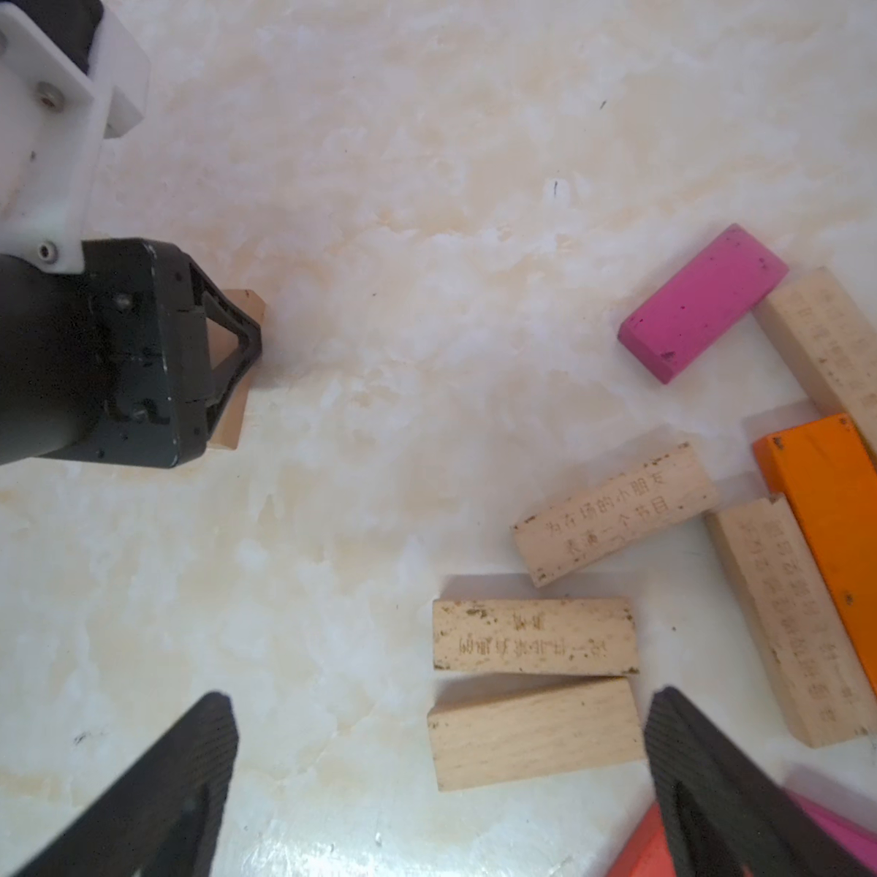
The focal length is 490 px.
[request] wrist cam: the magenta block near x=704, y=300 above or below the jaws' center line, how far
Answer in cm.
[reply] up 4.6 cm
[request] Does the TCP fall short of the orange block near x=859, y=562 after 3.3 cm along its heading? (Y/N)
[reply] Y
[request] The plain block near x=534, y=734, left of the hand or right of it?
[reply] right
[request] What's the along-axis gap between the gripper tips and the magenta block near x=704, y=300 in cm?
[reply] 13.9 cm
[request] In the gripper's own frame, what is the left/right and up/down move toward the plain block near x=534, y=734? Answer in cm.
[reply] right 3.6 cm, down 8.0 cm
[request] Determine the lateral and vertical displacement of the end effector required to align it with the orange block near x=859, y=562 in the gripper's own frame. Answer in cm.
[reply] right 14.6 cm, down 2.2 cm
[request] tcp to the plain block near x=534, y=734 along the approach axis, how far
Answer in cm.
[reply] 5.3 cm
